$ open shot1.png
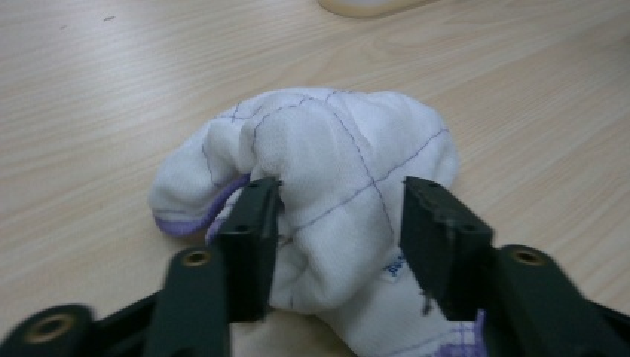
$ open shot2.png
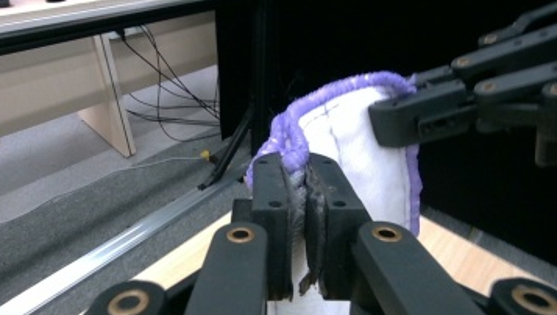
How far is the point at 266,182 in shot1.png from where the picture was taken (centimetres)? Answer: 10.8 centimetres
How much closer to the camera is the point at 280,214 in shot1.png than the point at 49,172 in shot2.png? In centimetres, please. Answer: 146.3 centimetres
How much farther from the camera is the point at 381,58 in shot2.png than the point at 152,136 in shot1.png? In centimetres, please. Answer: 86.8 centimetres
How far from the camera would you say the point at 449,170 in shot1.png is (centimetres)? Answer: 15.8 centimetres
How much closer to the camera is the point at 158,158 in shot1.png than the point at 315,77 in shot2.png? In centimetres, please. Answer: 112.1 centimetres
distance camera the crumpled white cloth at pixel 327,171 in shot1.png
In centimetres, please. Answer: 10.9 centimetres
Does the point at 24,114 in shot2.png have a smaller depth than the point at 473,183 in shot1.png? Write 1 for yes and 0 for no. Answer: 0
